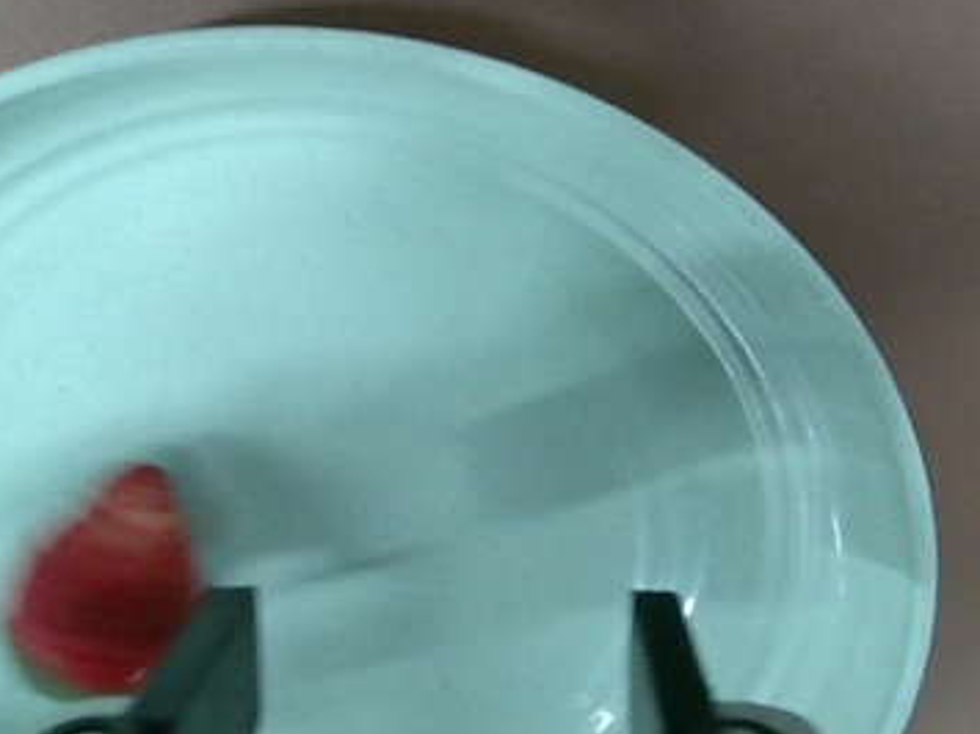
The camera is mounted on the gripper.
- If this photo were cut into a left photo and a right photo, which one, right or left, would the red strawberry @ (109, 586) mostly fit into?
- left
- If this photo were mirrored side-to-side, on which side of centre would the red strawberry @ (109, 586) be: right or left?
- right
